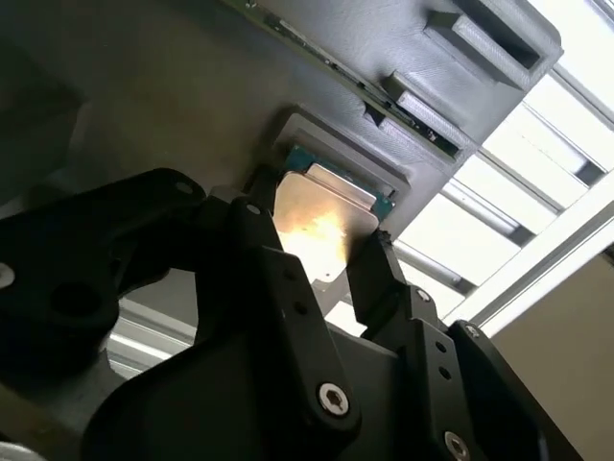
Behind the spot at pixel [91, 206], at a greater camera distance, sits the spot at pixel [482, 132], by 7.2 cm.
Checking the spot at pixel [530, 123] against the spot at pixel [122, 258], the one with less depth is the spot at pixel [122, 258].
Of the two, the spot at pixel [114, 304] and the spot at pixel [490, 115], the one nearest the camera is the spot at pixel [114, 304].
The distance between the lens and the spot at pixel [258, 421] is 6.2 cm.
